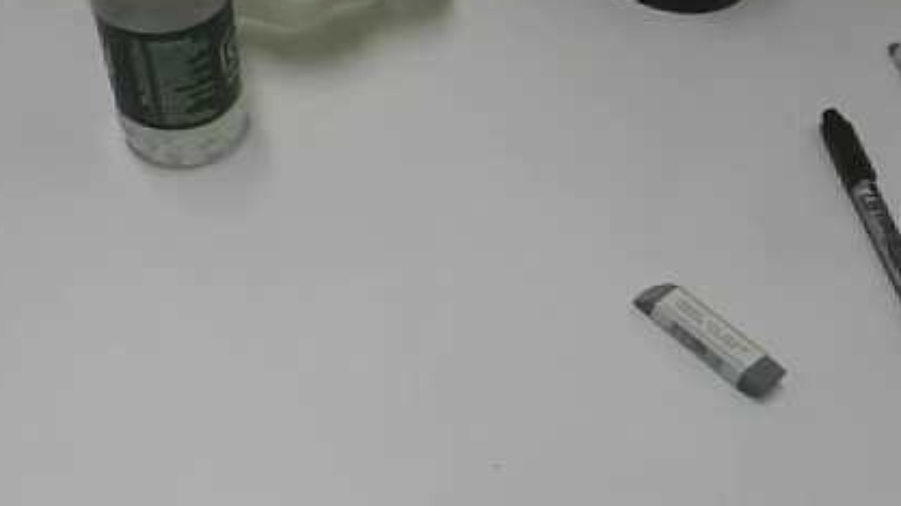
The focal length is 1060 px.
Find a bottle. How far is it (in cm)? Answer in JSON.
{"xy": [160, 33], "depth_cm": 43.3}
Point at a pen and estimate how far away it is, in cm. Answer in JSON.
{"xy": [886, 228], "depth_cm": 46.0}
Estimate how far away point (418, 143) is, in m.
0.50
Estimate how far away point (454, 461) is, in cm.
39.8
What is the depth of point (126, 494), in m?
0.39
